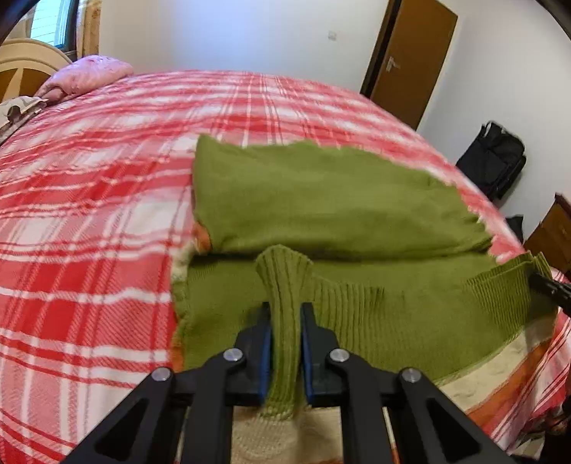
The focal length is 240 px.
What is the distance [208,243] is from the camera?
0.158 m

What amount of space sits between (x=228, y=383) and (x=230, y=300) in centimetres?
8.1

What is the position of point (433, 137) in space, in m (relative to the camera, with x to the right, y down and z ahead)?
(1.731, -1.145, 2.217)

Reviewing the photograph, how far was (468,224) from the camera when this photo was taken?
28.0cm

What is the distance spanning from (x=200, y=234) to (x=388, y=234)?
16.6 centimetres

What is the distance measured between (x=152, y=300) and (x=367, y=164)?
0.339m

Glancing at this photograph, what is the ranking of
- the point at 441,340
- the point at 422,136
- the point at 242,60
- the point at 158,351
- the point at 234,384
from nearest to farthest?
the point at 234,384 < the point at 158,351 < the point at 441,340 < the point at 242,60 < the point at 422,136

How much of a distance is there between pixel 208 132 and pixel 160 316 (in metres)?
0.306

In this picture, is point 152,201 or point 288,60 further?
point 288,60

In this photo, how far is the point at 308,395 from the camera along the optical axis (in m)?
0.062

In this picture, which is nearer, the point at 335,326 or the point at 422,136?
the point at 335,326

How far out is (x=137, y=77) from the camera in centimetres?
83.3

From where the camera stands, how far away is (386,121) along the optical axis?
70.3cm

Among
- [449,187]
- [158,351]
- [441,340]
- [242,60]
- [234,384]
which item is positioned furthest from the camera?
[242,60]

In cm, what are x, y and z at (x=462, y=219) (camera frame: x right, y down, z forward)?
(27.3, -2.5, 28.8)

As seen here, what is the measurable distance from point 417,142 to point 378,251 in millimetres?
600

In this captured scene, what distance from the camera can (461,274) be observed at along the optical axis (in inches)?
8.29

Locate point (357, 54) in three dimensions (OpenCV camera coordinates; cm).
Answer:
(70.2, -179.1, 178.4)

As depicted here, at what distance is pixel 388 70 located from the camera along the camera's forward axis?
177.7cm

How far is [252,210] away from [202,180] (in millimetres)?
59

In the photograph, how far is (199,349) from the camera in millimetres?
115

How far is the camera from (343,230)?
198 mm

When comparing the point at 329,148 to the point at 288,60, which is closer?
the point at 329,148
